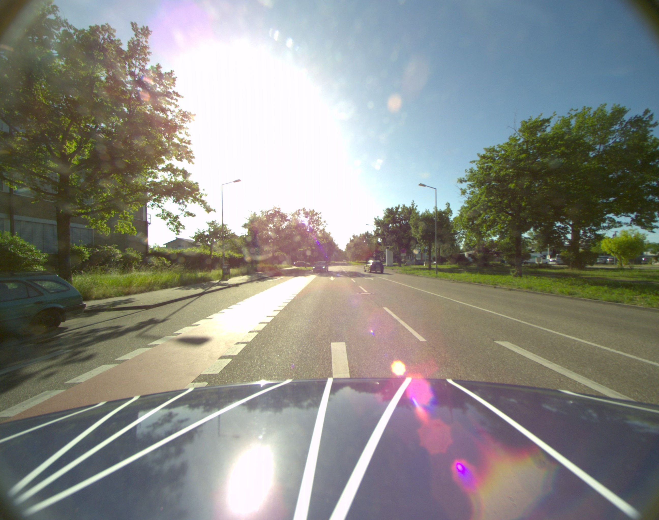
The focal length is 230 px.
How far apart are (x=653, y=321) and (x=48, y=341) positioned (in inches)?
616

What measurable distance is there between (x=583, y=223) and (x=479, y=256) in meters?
21.8

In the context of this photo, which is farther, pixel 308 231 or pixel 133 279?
pixel 308 231

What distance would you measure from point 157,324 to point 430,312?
321 inches

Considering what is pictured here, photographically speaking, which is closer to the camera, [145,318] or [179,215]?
[145,318]

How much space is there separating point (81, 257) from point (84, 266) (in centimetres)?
310

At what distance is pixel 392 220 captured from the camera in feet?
130

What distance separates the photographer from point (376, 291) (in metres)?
11.8

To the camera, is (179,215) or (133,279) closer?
(133,279)

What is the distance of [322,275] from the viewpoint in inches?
1000

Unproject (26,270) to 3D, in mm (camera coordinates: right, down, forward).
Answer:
(-13839, 338, 10507)

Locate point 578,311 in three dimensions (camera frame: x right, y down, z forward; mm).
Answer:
(8230, 1619, 7679)

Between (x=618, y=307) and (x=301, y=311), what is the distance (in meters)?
10.9

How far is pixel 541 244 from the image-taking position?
12217 mm

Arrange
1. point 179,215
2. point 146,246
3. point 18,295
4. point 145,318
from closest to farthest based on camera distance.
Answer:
point 18,295
point 145,318
point 179,215
point 146,246

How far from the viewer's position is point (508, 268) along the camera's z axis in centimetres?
2699

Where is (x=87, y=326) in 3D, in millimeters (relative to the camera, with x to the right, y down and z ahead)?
(-6867, 1806, 6527)

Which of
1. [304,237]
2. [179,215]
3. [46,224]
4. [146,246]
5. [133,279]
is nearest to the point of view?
[133,279]

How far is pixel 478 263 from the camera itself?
105 feet

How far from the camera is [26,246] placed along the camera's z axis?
35.9 feet

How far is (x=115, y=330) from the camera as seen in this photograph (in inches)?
243

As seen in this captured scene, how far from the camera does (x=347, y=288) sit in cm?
1336

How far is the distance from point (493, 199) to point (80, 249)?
26789 mm
